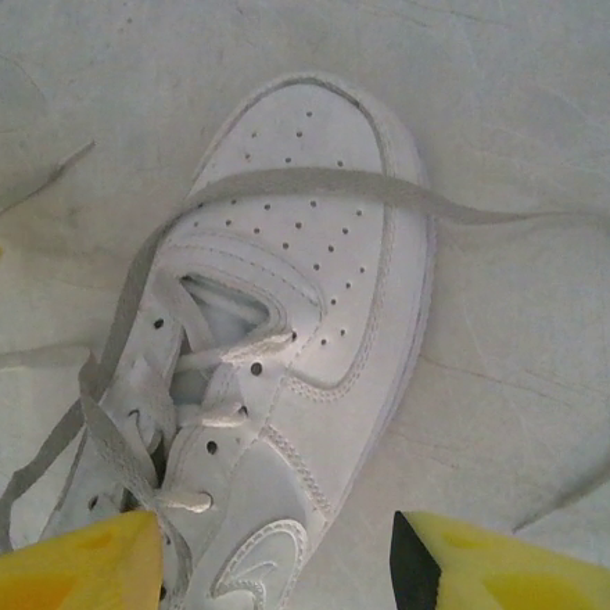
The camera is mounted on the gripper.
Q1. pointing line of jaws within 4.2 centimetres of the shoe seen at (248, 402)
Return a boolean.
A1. True

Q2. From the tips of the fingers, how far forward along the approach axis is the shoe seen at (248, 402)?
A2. 6.7 centimetres forward.

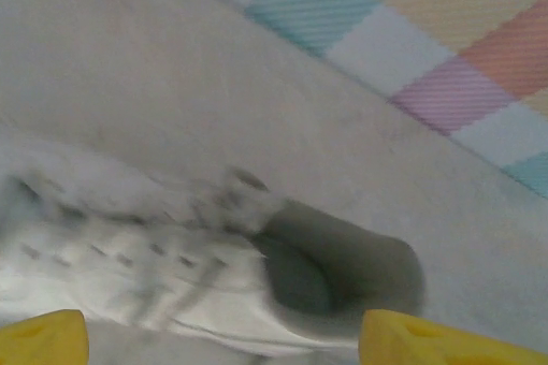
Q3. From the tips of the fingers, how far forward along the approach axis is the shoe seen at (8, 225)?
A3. 7.7 centimetres forward.

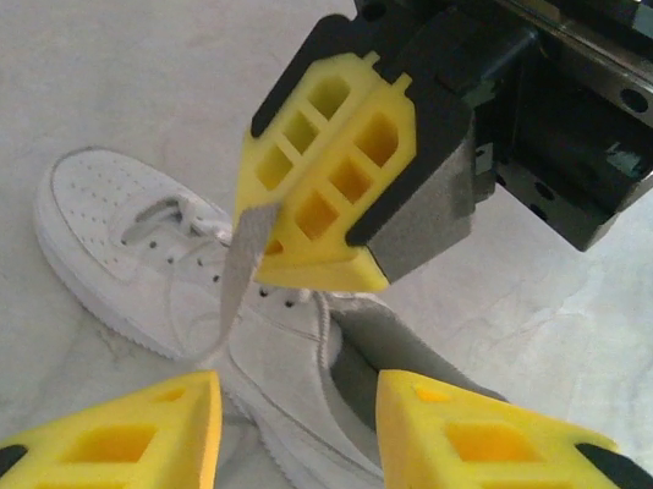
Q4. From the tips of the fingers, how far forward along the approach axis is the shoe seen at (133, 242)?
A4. 14.2 centimetres forward.

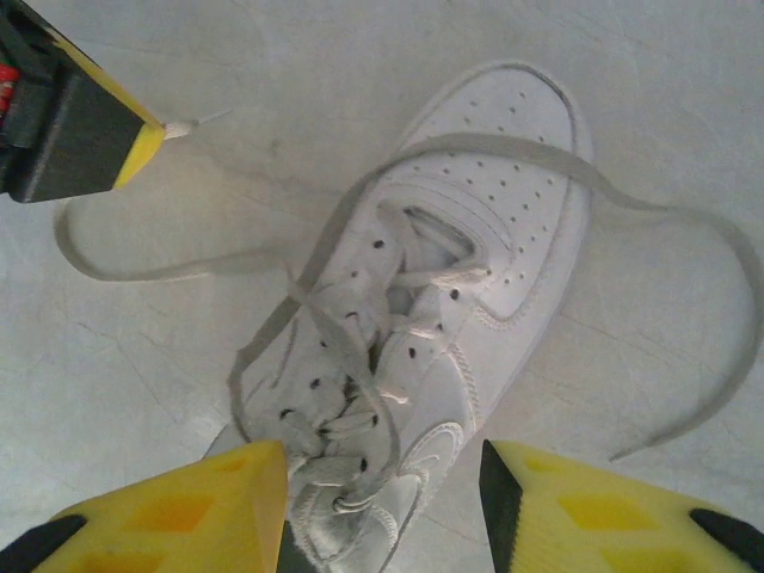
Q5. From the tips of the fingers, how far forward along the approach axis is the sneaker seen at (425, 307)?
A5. 7.4 centimetres forward.

